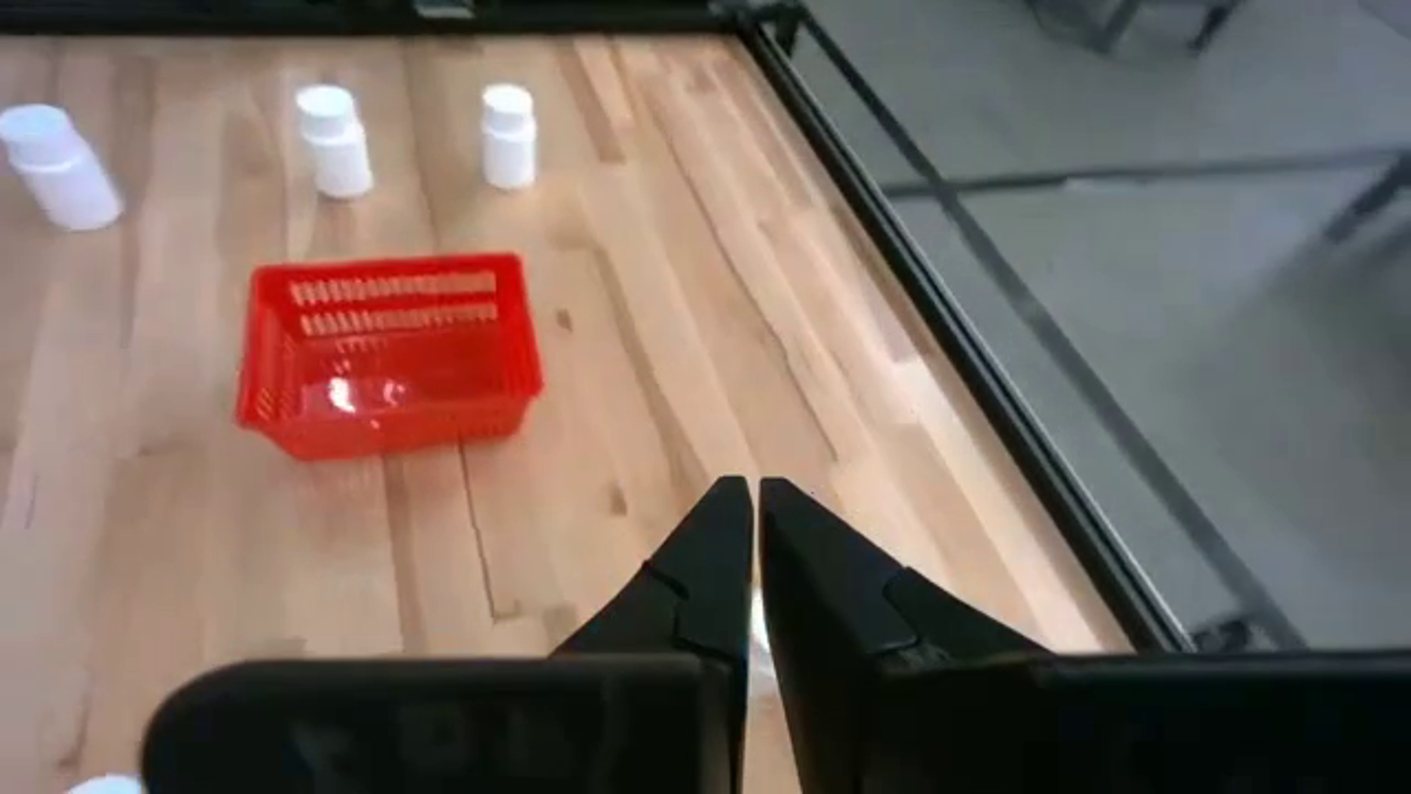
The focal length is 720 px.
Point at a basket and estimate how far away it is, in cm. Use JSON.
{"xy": [389, 367], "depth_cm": 45.1}
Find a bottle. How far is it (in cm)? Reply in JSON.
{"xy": [331, 129], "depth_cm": 48.6}
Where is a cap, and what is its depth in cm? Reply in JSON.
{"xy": [40, 140], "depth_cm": 42.1}
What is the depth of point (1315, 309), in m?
2.080
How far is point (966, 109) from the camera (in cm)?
240.4
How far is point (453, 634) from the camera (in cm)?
36.7
